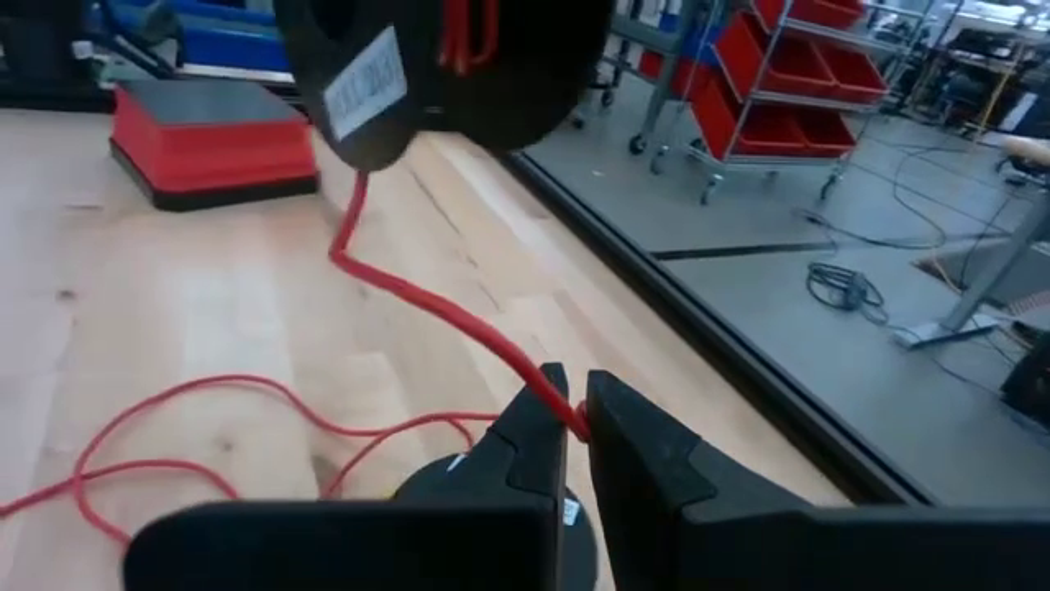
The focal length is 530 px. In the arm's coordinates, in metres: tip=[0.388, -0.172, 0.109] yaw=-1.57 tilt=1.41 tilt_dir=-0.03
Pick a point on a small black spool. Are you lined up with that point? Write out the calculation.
Small black spool: at (578, 542)
Spot straight below the gripper: below the image
Gap right in the image ~ 0.019 m
Gap up in the image ~ 0.019 m
Image right, in the arm's axes = (cos(yaw), sin(yaw)) = (cos(-1.57), sin(-1.57)) = (0.001, -1.000)
Image up, in the arm's axes = (-sin(yaw), cos(yaw)) = (1.000, 0.001)
Move = gap right * image right + gap up * image up = 0.019 * (0.001, -1.000) + 0.019 * (1.000, 0.001) = (0.019, -0.019) m
Goal = tip + move = (0.388, -0.172) + (0.019, -0.019) = (0.407, -0.191) m
Length of the move = sqrt(0.019**2 + (-0.019)**2) = 0.027 m
Lined up (within 0.02 m)? 0.027 >= 0.02, so no
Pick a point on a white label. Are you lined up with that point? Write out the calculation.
White label: at (366, 89)
Spot straight below the gripper: below the image
Gap right in the image ~ -0.047 m
Gap up in the image ~ 0.008 m
Image right, in the arm's axes = (cos(yaw), sin(yaw)) = (cos(-1.57), sin(-1.57)) = (0.001, -1.000)
Image up, in the arm's axes = (-sin(yaw), cos(yaw)) = (1.000, 0.001)
Move = gap right * image right + gap up * image up = -0.047 * (0.001, -1.000) + 0.008 * (1.000, 0.001) = (0.008, 0.047) m
Goal = tip + move = (0.388, -0.172) + (0.008, 0.047) = (0.396, -0.125) m
Length of the move = sqrt(0.008**2 + 0.047**2) = 0.048 m
Lined up (within 0.02 m)? 0.048 >= 0.02, so no
